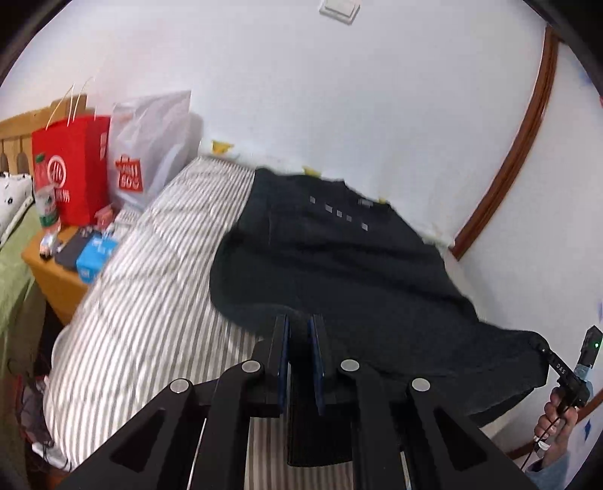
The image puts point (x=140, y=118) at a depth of 32.9 centimeters.
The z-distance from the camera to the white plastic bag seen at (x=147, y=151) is 38.7 centimeters.
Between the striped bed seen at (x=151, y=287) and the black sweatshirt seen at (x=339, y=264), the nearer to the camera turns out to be the striped bed.
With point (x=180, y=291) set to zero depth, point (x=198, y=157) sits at 25.9 centimeters.
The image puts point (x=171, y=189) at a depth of 34.8 centimeters.
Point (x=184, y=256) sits 25.7 centimeters from the camera.
